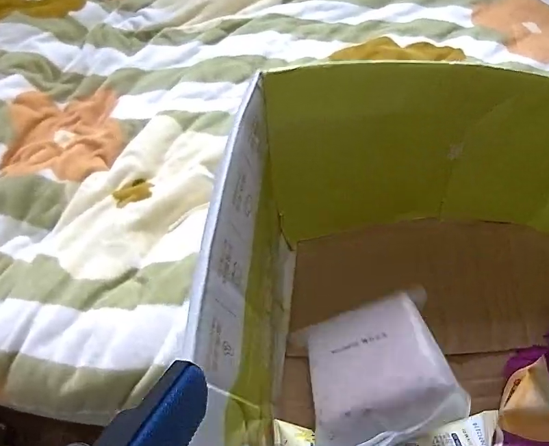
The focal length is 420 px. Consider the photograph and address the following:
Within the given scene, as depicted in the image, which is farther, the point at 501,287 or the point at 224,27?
the point at 224,27

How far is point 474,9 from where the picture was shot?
0.786 metres

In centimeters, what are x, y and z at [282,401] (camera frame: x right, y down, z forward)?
(0.1, 10.4, 23.4)

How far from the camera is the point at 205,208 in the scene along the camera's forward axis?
0.547 metres

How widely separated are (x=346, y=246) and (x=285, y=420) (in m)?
0.122

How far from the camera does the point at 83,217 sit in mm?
554

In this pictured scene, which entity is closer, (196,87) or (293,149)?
(293,149)

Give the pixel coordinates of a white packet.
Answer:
[376,376]

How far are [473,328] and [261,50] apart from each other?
0.636 metres

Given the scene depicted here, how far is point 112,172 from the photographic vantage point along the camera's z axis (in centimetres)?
60.0

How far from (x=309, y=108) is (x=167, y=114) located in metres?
0.479

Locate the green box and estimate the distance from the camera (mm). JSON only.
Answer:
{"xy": [439, 157], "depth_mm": 253}

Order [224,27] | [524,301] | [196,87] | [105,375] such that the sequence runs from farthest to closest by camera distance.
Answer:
[224,27] > [196,87] > [105,375] > [524,301]

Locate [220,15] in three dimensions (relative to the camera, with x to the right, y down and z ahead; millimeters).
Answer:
(-131, -420, 791)

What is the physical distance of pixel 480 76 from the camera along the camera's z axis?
210 millimetres

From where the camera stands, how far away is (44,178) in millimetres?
584

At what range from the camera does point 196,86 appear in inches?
26.93

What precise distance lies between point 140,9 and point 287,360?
0.845m

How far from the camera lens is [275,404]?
0.739 feet
